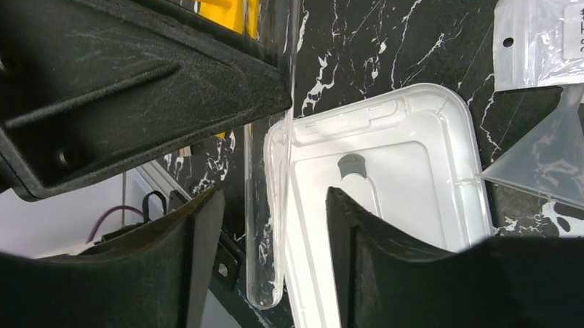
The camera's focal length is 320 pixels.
(1) From the camera's perspective, if the gripper moves sideways to knock the funnel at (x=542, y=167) aside, is the gripper side farthest from the funnel its left or right?
Solution: Left.
(2) Would turning the camera to the left make the funnel drift toward the edge of the frame?
Solution: Yes.
(3) Which way, left or right, should a helper shove the white packet at (x=544, y=48), as seen by the camera, so the gap between it and the gripper shrinks?
Solution: Left.
(4) Should someone who says the white packet at (x=544, y=48) appears left of the gripper in the wrist camera view be corrected?
Solution: Yes.
